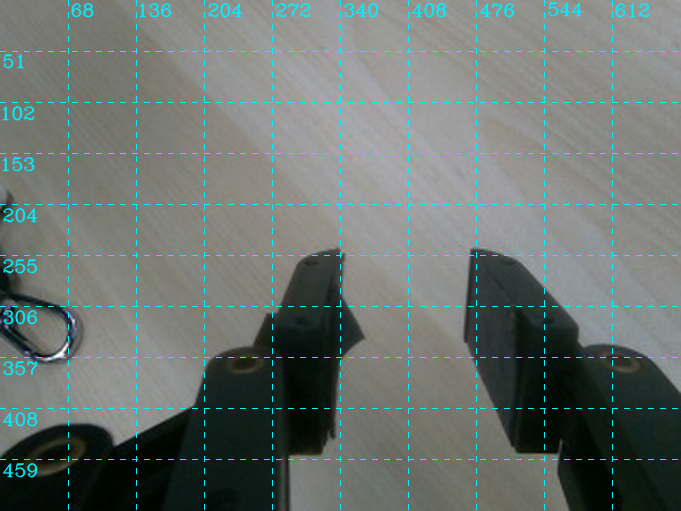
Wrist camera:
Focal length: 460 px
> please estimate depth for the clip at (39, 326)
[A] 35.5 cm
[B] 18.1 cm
B
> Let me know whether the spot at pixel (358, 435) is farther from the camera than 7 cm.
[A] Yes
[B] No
A
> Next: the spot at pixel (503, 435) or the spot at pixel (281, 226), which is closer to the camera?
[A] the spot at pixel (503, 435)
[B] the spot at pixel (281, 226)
A
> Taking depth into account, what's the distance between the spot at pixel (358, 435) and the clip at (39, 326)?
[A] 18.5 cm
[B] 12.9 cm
B
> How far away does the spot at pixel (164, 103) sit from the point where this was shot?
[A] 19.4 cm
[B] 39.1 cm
A
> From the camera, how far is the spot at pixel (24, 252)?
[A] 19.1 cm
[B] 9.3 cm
A
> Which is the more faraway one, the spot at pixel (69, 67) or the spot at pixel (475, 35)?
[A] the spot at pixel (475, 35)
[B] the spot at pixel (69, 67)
B
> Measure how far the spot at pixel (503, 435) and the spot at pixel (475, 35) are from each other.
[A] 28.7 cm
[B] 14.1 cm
B
